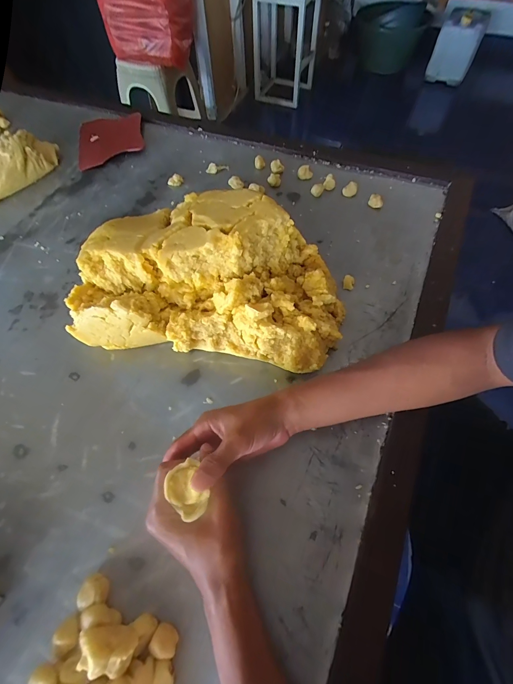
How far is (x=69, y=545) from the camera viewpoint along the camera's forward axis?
322mm

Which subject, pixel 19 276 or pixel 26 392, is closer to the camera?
pixel 26 392

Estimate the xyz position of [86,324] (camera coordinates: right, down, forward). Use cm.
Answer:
(-20.8, -2.2, 38.7)

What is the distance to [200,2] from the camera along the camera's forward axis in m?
1.539

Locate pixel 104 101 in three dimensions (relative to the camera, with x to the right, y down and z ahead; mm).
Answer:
(-726, -1147, 1509)

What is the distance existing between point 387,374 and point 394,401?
0.108 ft

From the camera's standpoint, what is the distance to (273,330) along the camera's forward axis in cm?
36.8

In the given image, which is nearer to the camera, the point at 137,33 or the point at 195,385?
the point at 195,385

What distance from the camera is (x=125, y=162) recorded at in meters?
0.626

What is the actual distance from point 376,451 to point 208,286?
0.276 meters

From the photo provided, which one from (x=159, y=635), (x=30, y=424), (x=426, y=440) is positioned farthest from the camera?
(x=426, y=440)

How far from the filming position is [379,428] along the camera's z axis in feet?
1.195

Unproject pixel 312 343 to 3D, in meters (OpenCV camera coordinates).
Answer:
(0.066, 0.002, 0.377)

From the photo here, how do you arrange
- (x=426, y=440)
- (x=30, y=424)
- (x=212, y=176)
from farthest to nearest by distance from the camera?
1. (x=212, y=176)
2. (x=426, y=440)
3. (x=30, y=424)

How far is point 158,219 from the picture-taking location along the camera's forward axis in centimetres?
43.2

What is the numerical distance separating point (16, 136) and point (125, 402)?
569 millimetres

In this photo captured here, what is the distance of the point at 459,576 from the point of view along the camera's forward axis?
391 mm

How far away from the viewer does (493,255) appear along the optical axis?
54.24 inches

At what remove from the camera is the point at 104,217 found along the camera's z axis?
0.560 meters

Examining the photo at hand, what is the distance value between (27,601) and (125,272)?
1.175 ft

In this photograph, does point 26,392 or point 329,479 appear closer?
point 329,479

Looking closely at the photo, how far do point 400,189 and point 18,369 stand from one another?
66.2 cm

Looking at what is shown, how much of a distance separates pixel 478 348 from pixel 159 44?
178.8 centimetres
